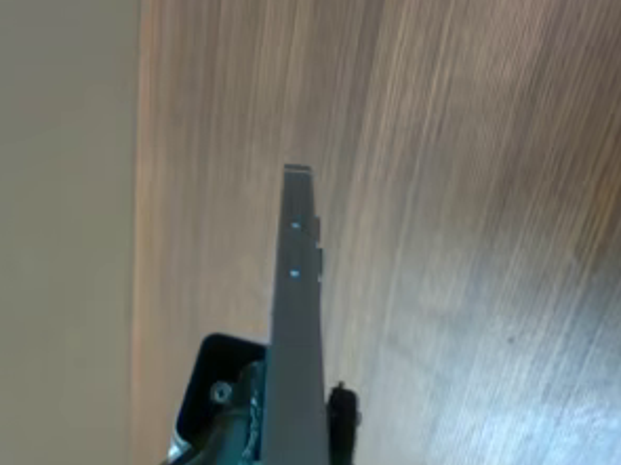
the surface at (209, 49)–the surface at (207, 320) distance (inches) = 9
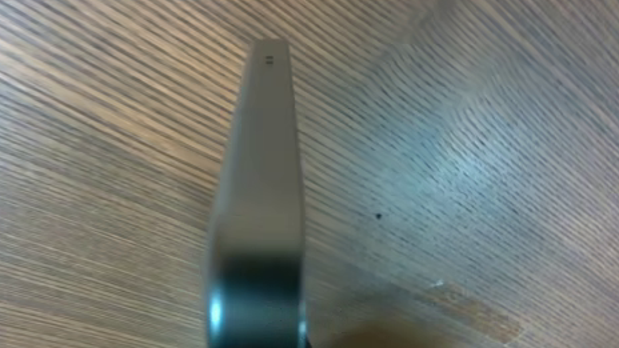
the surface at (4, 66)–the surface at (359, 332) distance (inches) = 8
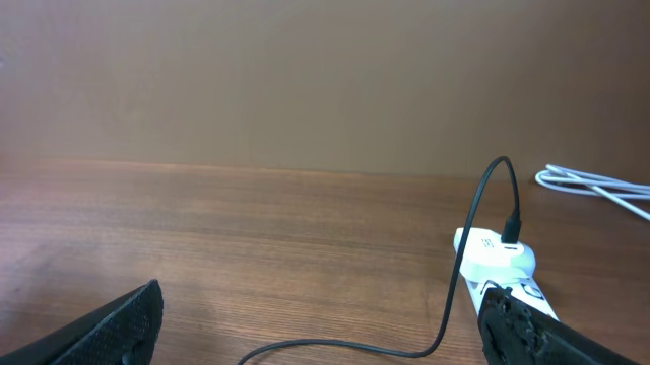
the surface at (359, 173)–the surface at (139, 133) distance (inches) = 18
